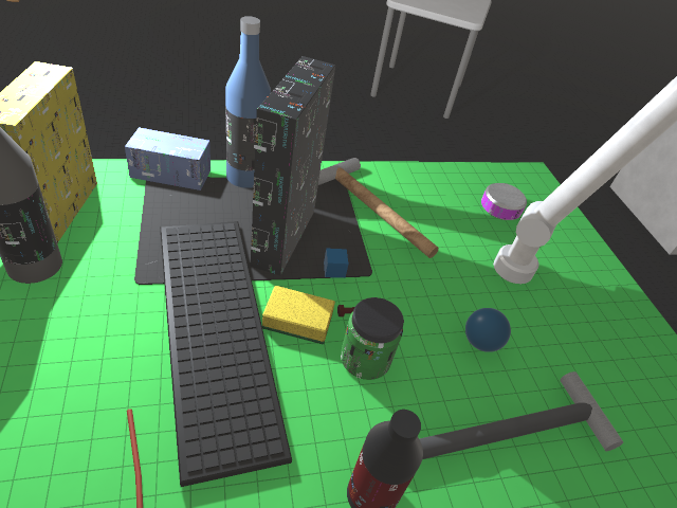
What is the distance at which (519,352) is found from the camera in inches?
32.32

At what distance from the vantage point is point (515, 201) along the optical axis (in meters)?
1.05

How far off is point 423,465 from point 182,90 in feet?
7.18

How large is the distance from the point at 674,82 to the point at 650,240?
168.8 centimetres

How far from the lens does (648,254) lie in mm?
2054

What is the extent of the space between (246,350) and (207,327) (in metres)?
0.07

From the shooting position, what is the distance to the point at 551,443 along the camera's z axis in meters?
0.72

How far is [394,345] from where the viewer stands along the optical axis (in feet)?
2.28

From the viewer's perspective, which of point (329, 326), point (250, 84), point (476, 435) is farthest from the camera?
point (250, 84)

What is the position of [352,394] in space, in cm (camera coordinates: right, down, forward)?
(2.0, 19.3, 72.6)

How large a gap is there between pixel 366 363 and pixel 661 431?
0.44m

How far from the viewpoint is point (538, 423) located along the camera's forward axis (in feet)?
2.32

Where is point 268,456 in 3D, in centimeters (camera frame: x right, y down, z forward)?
(-8.4, 24.2, 63.0)

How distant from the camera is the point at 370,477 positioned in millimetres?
547

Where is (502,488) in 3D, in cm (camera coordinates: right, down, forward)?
(20.7, 29.4, 66.2)

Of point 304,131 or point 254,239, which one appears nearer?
point 304,131

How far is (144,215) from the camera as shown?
0.91 metres

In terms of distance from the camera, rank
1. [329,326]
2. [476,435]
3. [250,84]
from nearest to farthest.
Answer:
[476,435] → [329,326] → [250,84]

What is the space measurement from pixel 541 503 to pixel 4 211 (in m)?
0.78

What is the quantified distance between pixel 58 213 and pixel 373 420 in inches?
22.84

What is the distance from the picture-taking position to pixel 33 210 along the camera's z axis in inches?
27.95

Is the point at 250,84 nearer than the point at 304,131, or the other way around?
the point at 304,131
